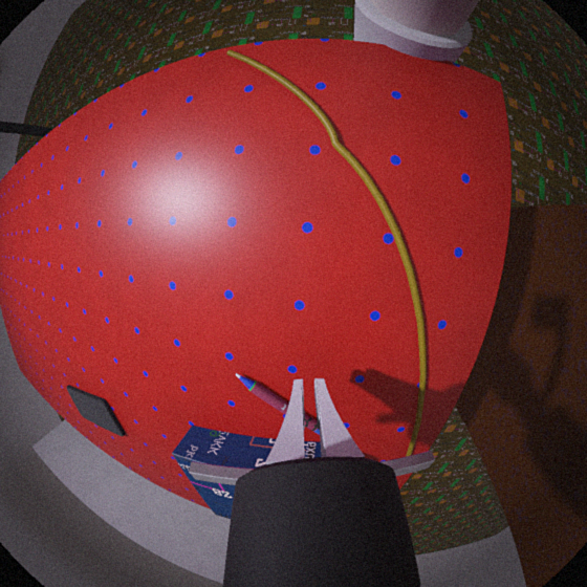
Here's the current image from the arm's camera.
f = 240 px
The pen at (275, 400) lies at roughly 0.168 m from the camera.
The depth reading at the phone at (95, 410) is 0.247 m.
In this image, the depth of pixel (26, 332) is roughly 0.284 m.
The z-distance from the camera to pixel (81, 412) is 0.271 m.
